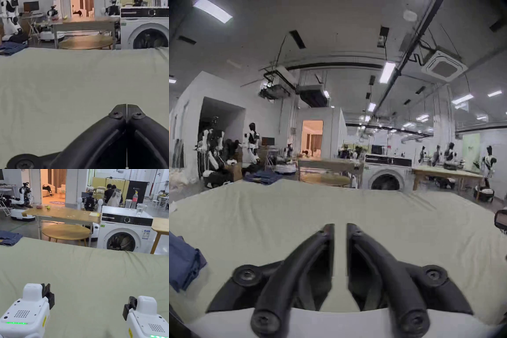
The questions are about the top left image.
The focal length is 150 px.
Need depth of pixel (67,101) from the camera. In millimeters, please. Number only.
496
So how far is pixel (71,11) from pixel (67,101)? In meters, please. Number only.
6.637
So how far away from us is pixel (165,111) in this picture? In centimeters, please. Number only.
37.2
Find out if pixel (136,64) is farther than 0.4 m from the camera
Yep
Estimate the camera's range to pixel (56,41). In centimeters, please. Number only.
188.7
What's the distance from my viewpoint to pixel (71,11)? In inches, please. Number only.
244.9
